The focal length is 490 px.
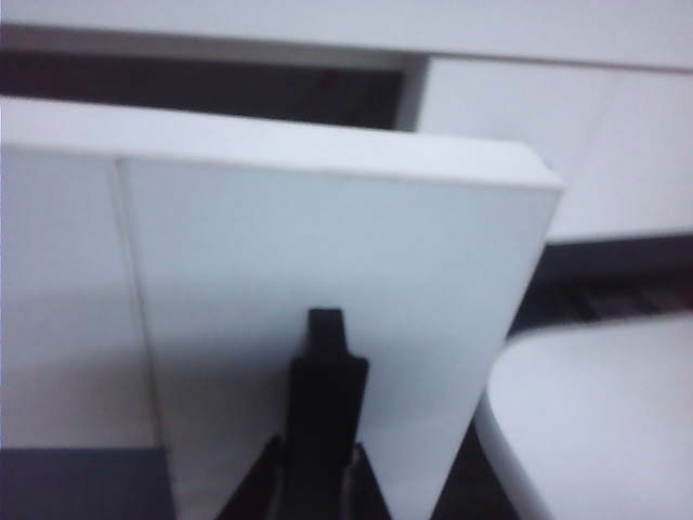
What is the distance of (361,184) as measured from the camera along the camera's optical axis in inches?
2.96

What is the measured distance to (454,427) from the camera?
0.394ft

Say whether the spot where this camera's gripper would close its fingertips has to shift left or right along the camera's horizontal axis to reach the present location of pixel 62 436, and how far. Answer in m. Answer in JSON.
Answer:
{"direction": "left", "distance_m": 0.049}

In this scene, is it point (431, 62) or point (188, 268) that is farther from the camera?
point (431, 62)

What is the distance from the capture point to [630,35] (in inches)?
6.85

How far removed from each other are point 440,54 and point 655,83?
0.097 m

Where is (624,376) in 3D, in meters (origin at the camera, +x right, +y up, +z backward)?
(0.106, -0.046, -0.195)

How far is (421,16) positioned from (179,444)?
0.435 ft

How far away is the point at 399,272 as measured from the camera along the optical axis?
0.289 feet

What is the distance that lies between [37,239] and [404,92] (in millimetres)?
129

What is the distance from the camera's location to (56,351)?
0.087m

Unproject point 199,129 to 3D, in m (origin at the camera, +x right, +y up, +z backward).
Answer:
(-0.022, 0.019, -0.071)

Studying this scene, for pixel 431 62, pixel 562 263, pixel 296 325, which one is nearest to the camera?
pixel 296 325

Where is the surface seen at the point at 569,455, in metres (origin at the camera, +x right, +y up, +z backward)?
(0.070, -0.064, -0.163)

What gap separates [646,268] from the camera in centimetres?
27.7

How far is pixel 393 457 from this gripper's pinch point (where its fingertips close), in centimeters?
3.7

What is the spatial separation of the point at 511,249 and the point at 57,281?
0.250ft

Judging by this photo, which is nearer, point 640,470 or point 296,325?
point 296,325

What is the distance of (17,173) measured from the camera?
6.6 centimetres

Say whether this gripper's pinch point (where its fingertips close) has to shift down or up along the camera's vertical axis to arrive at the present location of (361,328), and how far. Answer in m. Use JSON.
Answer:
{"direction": "up", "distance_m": 0.025}

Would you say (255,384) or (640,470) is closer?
(255,384)

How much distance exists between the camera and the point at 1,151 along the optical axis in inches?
2.51

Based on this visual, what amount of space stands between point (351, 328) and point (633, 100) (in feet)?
0.549

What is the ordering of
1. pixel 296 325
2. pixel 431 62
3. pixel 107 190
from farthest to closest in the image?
pixel 431 62 → pixel 296 325 → pixel 107 190

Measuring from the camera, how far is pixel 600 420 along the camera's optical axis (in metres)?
0.176

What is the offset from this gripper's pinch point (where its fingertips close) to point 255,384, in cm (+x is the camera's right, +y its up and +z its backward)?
(-1.1, 1.3, -0.3)

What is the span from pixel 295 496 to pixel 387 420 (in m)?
0.030
